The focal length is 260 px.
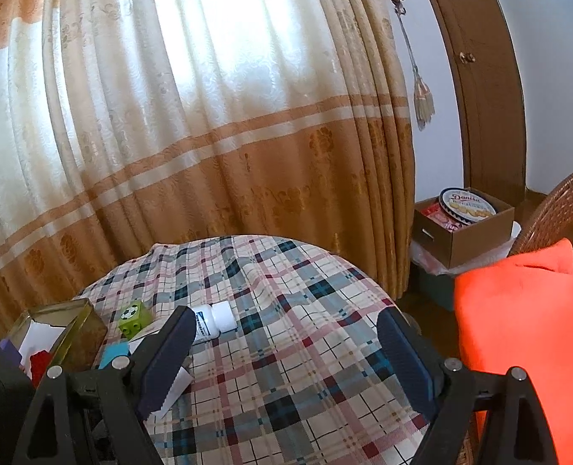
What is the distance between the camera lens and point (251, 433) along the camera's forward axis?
138 millimetres

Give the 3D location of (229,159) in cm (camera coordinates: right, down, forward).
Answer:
(-13.4, -17.4, 59.1)

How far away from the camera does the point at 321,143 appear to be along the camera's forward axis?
720 millimetres

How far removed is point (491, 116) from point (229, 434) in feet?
4.655

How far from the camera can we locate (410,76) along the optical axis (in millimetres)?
762

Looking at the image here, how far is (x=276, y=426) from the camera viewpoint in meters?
0.139

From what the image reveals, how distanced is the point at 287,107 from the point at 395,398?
0.654 meters

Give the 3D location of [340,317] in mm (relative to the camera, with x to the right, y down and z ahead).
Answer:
(47, 74, 214)

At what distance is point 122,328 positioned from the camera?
239mm

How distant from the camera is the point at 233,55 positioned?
54.5 centimetres

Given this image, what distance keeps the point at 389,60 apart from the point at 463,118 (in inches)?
24.63

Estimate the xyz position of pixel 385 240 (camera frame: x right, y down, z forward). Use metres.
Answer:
(0.318, 0.026, 0.791)

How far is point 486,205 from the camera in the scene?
31.06 inches

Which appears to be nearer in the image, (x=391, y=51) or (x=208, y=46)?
(x=208, y=46)

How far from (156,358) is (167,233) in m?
0.580

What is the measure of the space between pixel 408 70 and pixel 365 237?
0.656m

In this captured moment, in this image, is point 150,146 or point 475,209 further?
point 475,209

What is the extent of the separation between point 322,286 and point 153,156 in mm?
497

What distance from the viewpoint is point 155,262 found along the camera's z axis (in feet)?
1.350

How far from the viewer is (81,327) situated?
0.744ft

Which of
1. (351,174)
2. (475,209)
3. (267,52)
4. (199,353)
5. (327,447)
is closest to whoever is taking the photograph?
(327,447)

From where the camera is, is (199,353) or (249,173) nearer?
(199,353)

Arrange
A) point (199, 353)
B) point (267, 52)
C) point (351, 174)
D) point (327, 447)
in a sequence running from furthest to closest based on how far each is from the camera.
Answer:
point (351, 174) > point (267, 52) > point (199, 353) > point (327, 447)
